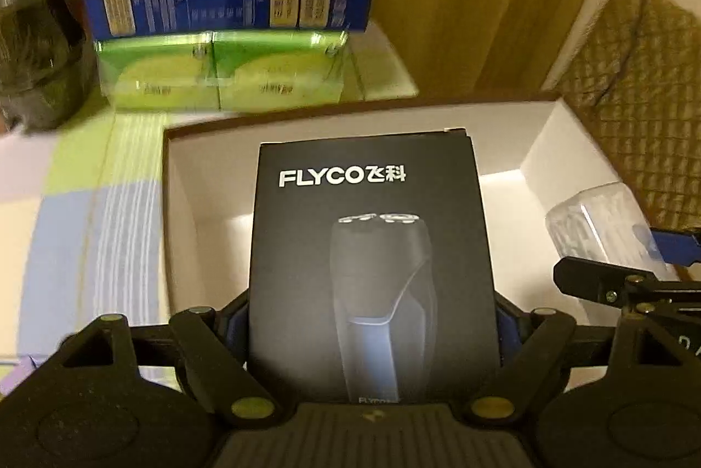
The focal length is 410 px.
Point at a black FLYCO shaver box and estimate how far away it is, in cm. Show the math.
Location: (371, 260)
Edges: (250, 279), (490, 262)
Size in pixels = √((490 − 250)² + (279 − 262)²) = 241 px
Physical size ≈ 7.3 cm
Distance = focal length × physical size ÷ size in pixels = 410 × 7.3 ÷ 241 = 12.4 cm
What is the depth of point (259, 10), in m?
0.338
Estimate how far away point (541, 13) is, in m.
0.698
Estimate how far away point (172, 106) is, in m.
0.395
